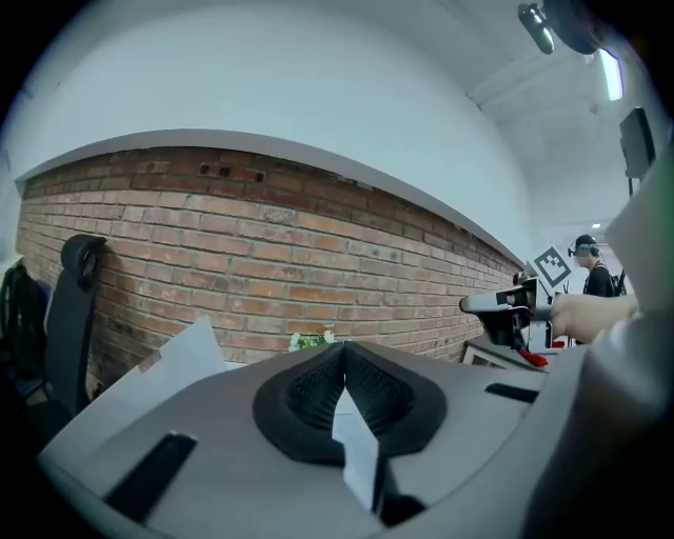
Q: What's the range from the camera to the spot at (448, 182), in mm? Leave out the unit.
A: 540
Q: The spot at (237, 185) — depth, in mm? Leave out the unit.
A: 424
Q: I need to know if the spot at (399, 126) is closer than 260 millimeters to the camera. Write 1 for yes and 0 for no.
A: 0
